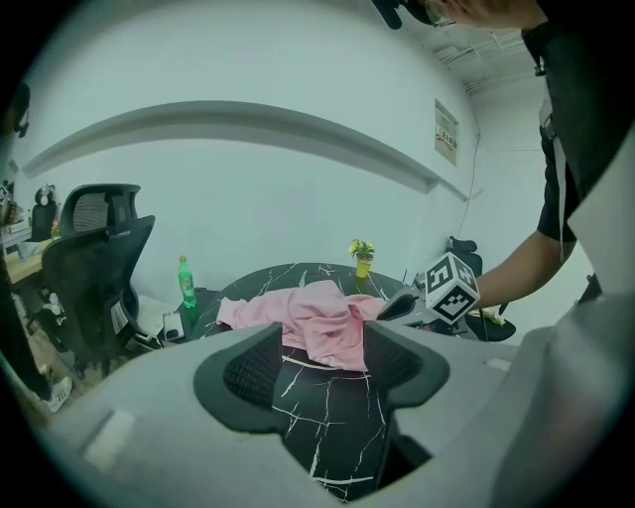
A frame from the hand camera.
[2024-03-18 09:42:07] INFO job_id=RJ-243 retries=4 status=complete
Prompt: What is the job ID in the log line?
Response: The job ID is RJ-243.

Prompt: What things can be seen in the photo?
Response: There is a piece of fabric on a dark marble-patterned table, a bottle, a small potted plant, office chairs, a black-and-white patterned cube on a gripper, and part of a person.

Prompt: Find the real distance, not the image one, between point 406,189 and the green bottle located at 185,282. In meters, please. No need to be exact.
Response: about 1.57 m

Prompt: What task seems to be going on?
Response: Handling or folding a garment

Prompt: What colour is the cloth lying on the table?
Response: The cloth is pink.

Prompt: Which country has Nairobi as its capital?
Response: Kenya

